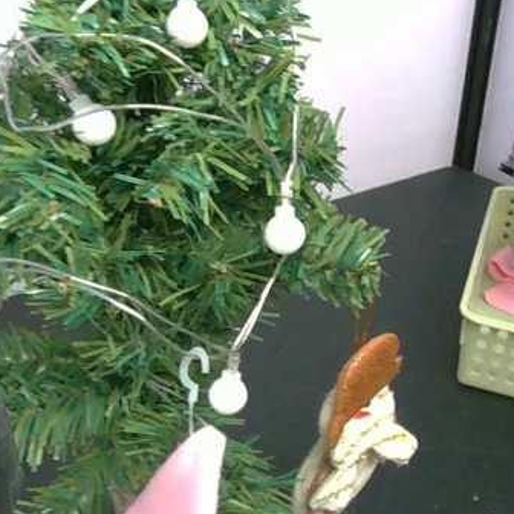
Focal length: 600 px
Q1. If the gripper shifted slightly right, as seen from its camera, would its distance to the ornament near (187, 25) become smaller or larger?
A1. larger

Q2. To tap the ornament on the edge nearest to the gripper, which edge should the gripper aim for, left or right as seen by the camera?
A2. right

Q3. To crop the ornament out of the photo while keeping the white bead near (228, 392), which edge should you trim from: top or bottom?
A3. top

